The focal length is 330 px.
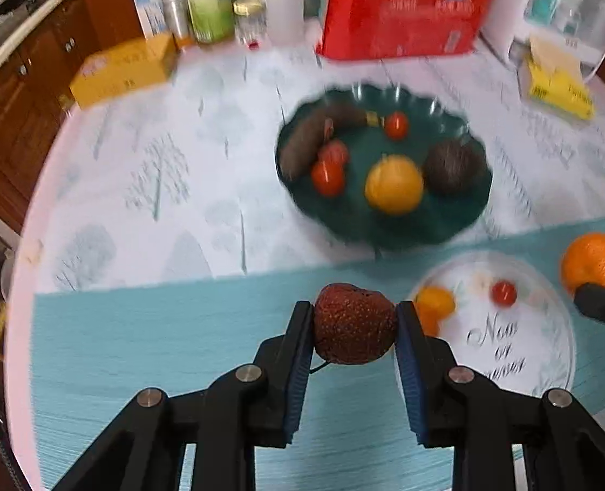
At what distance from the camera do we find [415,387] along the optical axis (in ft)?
0.264

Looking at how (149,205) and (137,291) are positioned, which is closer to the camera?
(137,291)

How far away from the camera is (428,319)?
247 mm

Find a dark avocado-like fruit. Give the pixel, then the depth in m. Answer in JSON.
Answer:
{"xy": [453, 166], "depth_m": 0.294}

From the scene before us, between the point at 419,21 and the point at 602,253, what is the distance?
1.425 ft

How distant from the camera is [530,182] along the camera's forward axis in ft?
1.135

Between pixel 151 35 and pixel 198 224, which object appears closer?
pixel 198 224

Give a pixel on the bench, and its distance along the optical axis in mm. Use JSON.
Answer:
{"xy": [145, 187], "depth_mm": 362}

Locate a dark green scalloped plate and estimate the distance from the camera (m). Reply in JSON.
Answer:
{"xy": [405, 219], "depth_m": 0.322}

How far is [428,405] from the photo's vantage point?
0.071 meters

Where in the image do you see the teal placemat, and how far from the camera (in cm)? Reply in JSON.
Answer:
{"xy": [162, 348], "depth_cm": 28.0}

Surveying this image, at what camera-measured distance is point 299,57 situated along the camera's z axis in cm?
46.9

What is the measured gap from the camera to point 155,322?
29.1cm

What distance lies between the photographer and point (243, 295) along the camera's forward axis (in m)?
0.301

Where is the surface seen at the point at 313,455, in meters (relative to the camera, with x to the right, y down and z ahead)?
(0.003, 0.174, 0.235)

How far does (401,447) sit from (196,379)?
7.23 inches

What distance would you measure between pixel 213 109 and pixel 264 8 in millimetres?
213

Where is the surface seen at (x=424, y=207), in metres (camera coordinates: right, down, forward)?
(0.127, -0.039, 0.328)

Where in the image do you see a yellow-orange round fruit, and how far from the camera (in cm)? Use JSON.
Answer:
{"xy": [394, 185], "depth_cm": 28.9}

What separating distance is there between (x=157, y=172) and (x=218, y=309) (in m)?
0.192

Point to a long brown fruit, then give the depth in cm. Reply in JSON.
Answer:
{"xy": [313, 138], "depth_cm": 33.1}

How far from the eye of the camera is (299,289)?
11.85 inches

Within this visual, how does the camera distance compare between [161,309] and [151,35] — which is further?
[151,35]
